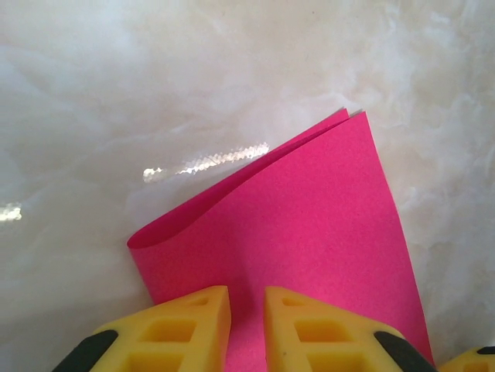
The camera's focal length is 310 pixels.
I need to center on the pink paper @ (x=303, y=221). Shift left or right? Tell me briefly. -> Right.
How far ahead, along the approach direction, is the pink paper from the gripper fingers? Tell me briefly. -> That'd be 2.1 centimetres.
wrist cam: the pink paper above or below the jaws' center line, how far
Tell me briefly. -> Offset is 1.5 centimetres up.
